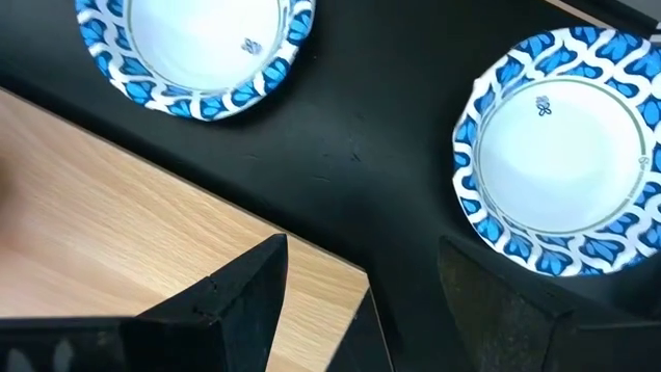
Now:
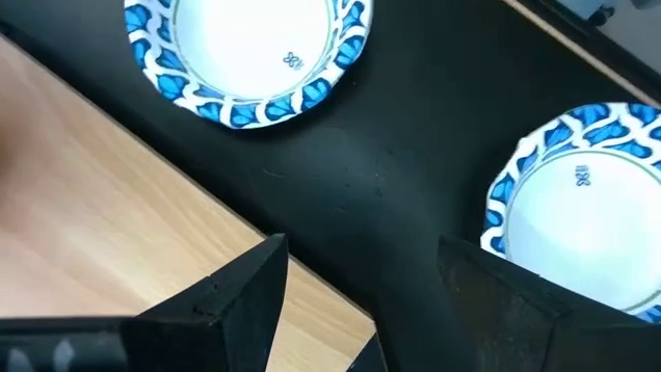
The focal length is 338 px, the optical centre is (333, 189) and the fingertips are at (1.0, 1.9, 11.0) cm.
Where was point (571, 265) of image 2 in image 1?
[544, 190]
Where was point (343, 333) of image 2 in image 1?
[340, 288]
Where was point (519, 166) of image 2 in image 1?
[477, 107]
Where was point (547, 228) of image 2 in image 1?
[517, 160]
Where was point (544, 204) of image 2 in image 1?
[511, 139]
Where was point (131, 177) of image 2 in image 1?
[120, 183]
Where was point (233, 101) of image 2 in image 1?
[200, 95]
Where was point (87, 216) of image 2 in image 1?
[86, 225]
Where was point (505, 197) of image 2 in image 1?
[469, 139]
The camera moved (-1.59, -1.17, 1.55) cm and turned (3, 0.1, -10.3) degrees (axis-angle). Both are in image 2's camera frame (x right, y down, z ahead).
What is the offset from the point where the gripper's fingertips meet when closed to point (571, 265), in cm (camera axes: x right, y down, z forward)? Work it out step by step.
Same point in image 1: (544, 190)
Lens distortion: small
Corrected for the turn = (544, 190) rotated by (-3, -0.1, 10.3) degrees = (539, 245)
Disparity in x = 539 - 571 = -32 px
Pixels from centre = 539 - 333 = 206 px
Depth = (focal length · move right - pixels from centre · move ahead) / disparity = (338 · (-1.59) - 206 · 1.55) / (-32) = (-537.42 - 319.3) / (-32) = -856.72 / (-32) = 26.8 cm
Right of the camera ≈ 19.2 cm
Down from the camera ≈ 6.1 cm
Offset = (right, down, depth) - fingertips = (19.2, 6.1, 26.8) - (1.0, 1.9, 11.0) = (18.2, 4.2, 15.8) cm
Would closing now pinch that exact spot? no
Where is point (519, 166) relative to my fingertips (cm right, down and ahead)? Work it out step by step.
Same point in image 1: (477, 107)
Lens distortion: small
Corrected for the turn = (477, 107) rotated by (-3, -0.1, 10.3) degrees = (486, 152)
Disparity in x = 486 - 519 = -33 px
Pixels from centre = 486 - 333 = 153 px
Depth = (focal length · move right - pixels from centre · move ahead) / disparity = (338 · (-1.59) - 153 · 1.55) / (-33) = (-537.42 - 237.15) / (-33) = -774.57 / (-33) = 23.5 cm
Right of the camera = (x - centre x) · depth / focal length = (519 - 333) · 23.5 / 338 = 12.9 cm
Down from the camera = (y - centre y) · depth / focal length = (166 - 189) · 23.5 / 338 = -1.6 cm
Offset = (right, down, depth) - fingertips = (12.9, -1.6, 23.5) - (1.0, 1.9, 11.0) = (11.9, -3.5, 12.5) cm
Would closing now pinch that exact spot? no
